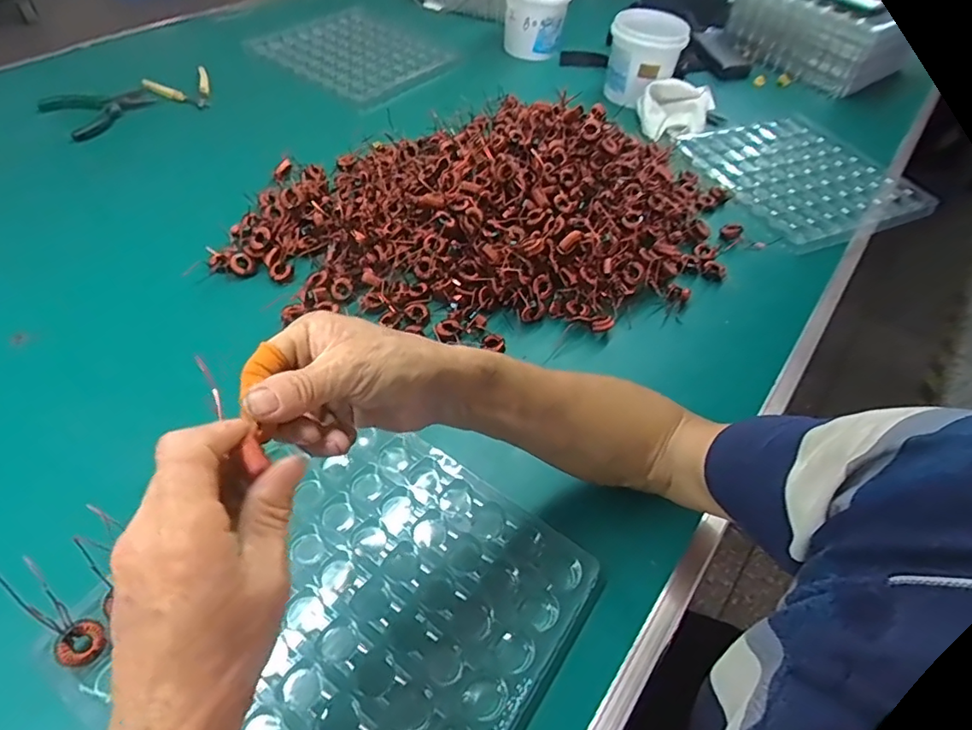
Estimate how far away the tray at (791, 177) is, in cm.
87.6
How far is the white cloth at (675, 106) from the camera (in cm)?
92.6
